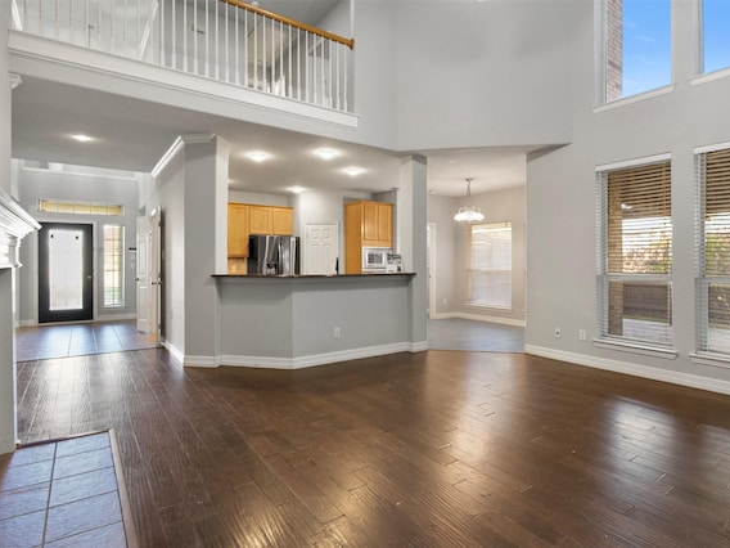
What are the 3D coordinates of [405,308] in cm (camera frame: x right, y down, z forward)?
(54, 45, 552)

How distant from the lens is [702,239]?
154 inches

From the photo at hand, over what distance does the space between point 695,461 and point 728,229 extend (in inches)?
96.6

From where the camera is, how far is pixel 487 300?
8.75m

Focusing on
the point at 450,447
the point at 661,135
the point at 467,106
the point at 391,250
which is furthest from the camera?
the point at 391,250

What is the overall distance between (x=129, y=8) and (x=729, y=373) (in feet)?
26.7

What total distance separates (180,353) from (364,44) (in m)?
4.32

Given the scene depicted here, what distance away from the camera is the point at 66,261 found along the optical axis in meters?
8.20

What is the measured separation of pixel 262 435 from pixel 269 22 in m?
5.94

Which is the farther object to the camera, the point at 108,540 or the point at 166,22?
the point at 166,22

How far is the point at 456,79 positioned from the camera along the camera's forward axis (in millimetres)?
5121

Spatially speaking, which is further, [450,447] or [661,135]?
[661,135]

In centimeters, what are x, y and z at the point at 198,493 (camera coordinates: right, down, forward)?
(-84, 110, 210)

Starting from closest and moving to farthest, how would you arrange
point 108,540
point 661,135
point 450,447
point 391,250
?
point 108,540
point 450,447
point 661,135
point 391,250

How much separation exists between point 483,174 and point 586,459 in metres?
5.25

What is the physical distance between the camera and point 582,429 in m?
2.91

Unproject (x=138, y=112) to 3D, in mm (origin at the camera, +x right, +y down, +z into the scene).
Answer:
(-2159, -1536, 3971)

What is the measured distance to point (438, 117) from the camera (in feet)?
17.0

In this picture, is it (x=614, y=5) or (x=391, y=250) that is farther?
(x=391, y=250)

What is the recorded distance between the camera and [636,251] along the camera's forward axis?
14.6ft

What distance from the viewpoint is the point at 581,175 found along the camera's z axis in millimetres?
4808

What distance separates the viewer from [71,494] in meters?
2.12

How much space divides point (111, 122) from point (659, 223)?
18.7 feet
